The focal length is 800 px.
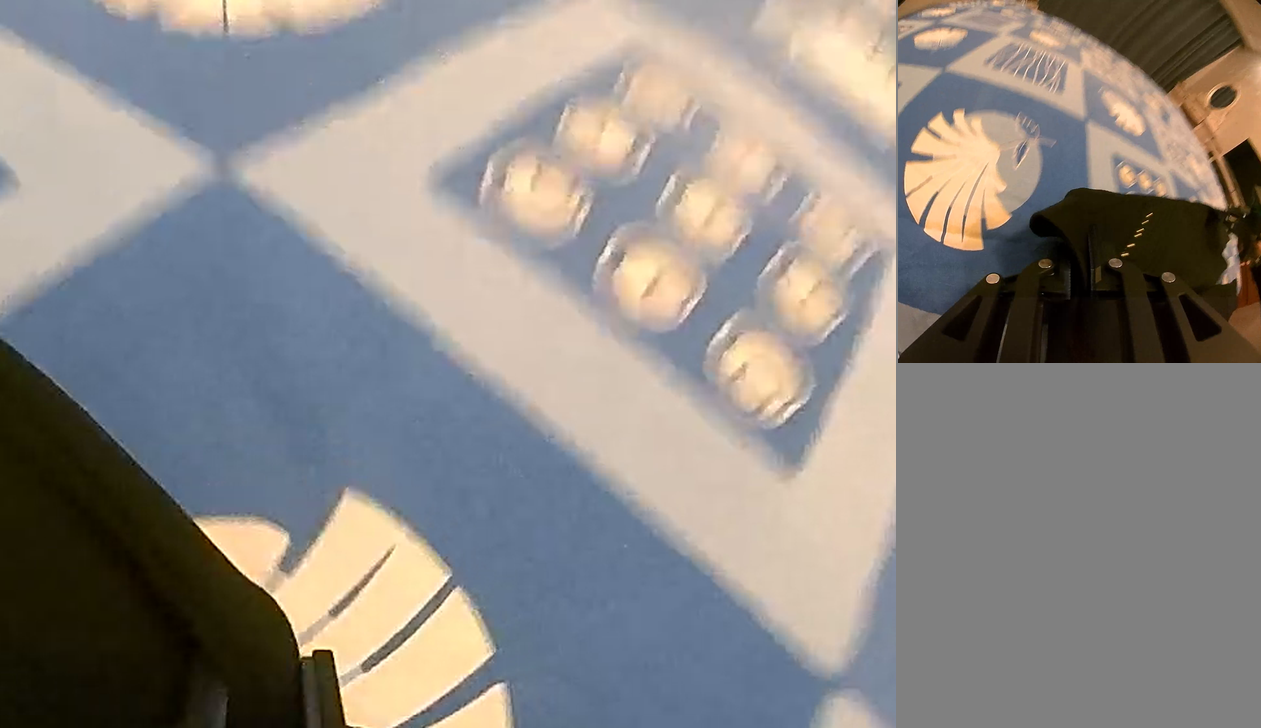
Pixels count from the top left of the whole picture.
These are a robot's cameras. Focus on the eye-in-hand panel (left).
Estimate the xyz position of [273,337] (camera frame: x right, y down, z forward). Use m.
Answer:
(-0.043, -0.007, 0.198)

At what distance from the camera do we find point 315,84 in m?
0.269

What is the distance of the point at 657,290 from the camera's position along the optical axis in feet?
0.809

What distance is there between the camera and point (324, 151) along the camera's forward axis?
0.246 m

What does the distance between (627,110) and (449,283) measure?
135 millimetres

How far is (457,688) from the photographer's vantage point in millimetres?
157

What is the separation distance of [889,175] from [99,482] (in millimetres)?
379

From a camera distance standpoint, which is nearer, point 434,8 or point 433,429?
point 433,429

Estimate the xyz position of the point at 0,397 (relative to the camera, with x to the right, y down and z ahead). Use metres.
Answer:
(-0.099, 0.006, 0.159)

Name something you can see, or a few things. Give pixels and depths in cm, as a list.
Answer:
- blue patterned rug (526, 414): 20.4 cm

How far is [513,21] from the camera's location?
0.331 metres

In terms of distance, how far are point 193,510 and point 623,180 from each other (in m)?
0.189

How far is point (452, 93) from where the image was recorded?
0.283m

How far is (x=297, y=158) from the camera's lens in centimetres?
24.2

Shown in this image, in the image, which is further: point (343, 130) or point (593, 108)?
point (593, 108)

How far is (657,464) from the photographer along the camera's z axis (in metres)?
0.206

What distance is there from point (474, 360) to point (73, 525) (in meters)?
0.109

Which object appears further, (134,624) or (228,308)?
(228,308)
